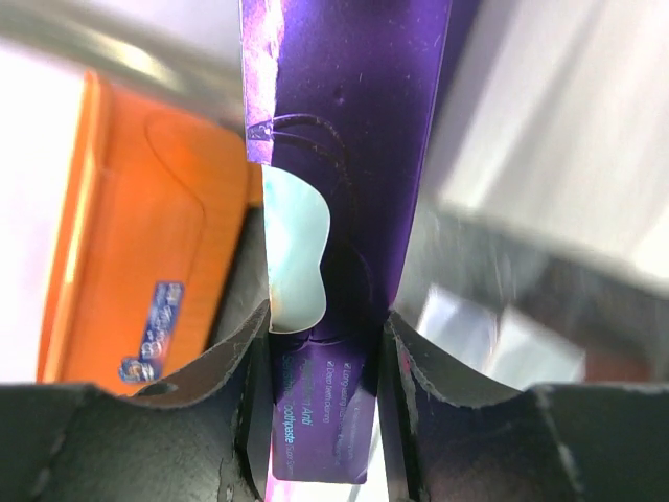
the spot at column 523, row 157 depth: 17 cm
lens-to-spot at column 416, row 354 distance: 9 cm
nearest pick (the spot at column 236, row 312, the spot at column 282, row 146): the spot at column 282, row 146
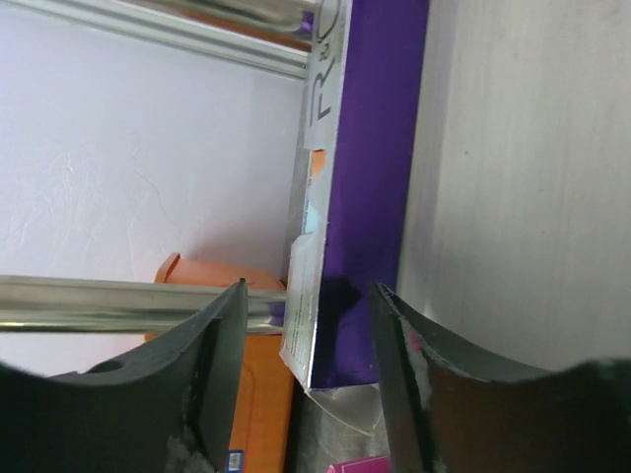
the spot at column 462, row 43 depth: 15 cm
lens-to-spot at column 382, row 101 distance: 16 cm
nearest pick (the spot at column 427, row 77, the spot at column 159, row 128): the spot at column 427, row 77
